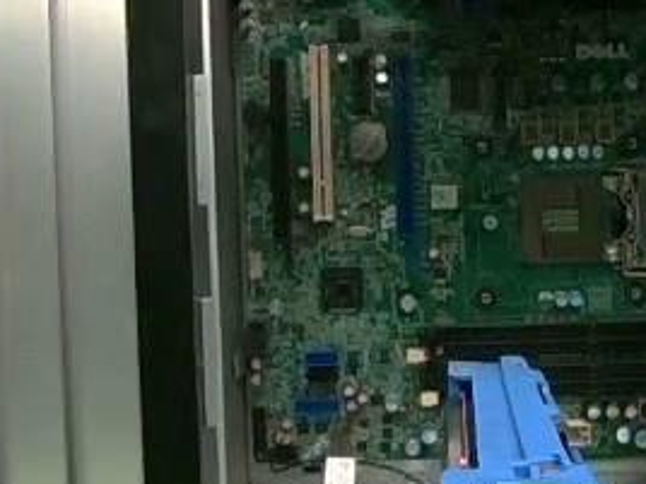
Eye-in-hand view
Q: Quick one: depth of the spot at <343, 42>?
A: 476 mm
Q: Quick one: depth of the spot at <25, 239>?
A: 520 mm
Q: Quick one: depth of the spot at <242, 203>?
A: 486 mm
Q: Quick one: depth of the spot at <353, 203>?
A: 478 mm
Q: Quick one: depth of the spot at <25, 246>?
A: 520 mm
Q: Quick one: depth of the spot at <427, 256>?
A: 474 mm
